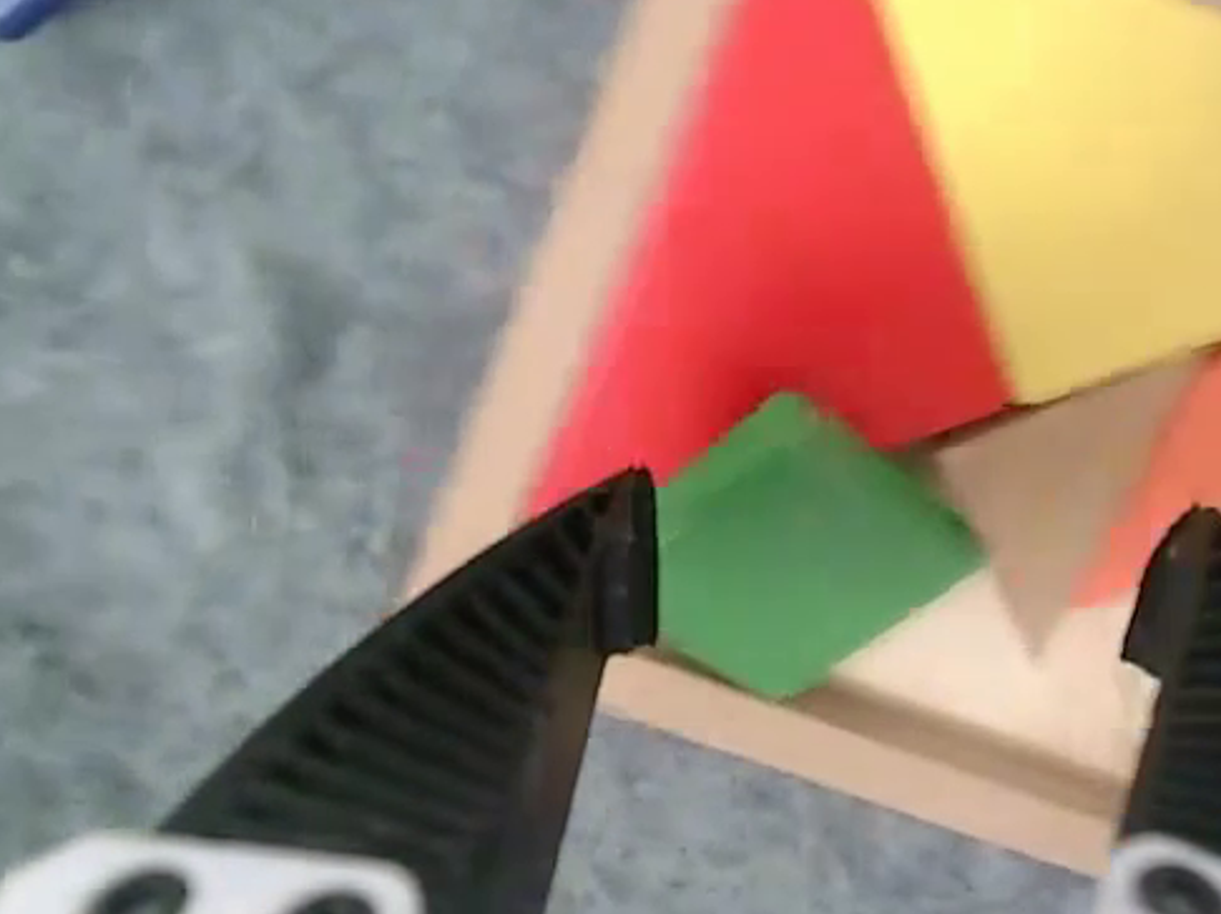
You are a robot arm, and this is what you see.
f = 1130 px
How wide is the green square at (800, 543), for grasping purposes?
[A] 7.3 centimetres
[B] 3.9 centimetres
[B] 3.9 centimetres
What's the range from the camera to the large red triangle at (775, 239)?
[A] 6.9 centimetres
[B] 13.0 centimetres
[B] 13.0 centimetres
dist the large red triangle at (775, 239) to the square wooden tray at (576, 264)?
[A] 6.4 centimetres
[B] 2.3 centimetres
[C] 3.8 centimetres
[B] 2.3 centimetres
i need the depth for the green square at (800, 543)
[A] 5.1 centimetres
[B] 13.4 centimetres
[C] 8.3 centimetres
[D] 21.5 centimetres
[B] 13.4 centimetres
